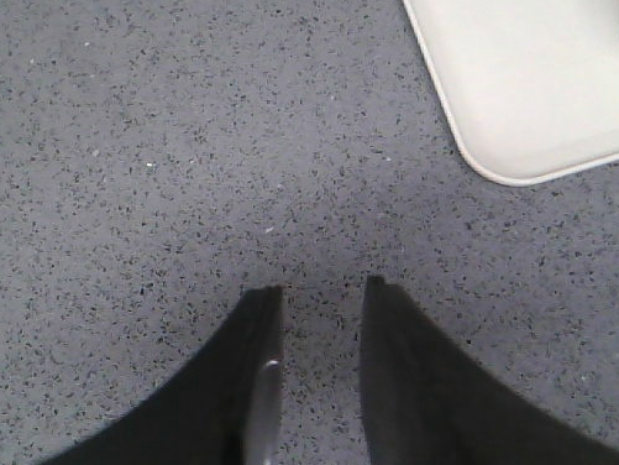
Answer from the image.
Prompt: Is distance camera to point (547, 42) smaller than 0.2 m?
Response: no

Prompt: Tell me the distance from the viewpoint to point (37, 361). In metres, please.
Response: About 0.334 m.

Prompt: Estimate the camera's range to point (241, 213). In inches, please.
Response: Point (241, 213) sits about 13.5 in away.

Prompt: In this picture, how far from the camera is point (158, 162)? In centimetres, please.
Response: Its depth is about 35.5 cm.

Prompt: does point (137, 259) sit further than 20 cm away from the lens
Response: yes

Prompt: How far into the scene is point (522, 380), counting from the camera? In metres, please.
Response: I'd estimate 0.312 m.

